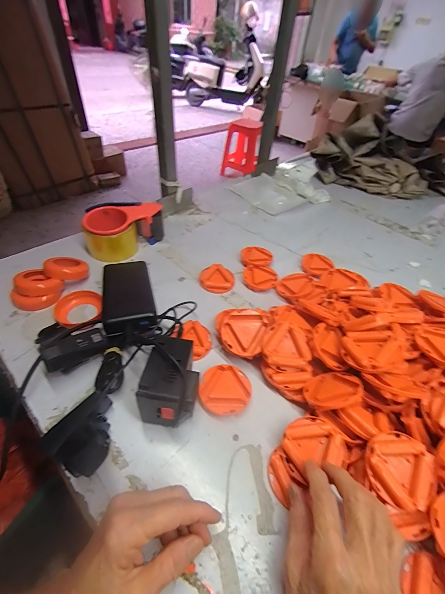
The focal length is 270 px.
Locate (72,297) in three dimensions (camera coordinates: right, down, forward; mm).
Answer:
(-235, 0, 417)

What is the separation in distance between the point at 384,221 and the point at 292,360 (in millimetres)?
600

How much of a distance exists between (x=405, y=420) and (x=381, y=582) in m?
0.151

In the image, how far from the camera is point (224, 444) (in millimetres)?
300

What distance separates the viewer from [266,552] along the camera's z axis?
24.0cm

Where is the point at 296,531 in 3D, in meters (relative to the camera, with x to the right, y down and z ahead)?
(0.062, 0.197, 0.223)

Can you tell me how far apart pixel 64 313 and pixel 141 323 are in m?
0.138

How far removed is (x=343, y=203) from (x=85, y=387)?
77.5 centimetres

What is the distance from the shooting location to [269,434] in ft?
1.015

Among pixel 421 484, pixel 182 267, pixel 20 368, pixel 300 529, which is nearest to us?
pixel 300 529

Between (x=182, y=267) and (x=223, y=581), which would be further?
(x=182, y=267)

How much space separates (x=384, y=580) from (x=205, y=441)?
17.8 centimetres

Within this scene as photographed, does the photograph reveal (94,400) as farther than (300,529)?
Yes

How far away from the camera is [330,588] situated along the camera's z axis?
0.580 ft

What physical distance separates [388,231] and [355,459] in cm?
60.6

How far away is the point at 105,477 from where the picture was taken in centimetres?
26.9

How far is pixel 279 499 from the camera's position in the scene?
270mm

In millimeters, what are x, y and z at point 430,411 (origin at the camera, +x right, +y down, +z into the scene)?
(228, 125, 291)

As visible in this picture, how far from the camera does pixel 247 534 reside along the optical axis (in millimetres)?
248

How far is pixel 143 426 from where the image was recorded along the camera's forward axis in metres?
0.303

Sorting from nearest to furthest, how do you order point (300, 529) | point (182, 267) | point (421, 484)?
1. point (300, 529)
2. point (421, 484)
3. point (182, 267)

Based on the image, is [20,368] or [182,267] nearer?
[20,368]

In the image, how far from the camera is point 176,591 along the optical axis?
0.716 ft
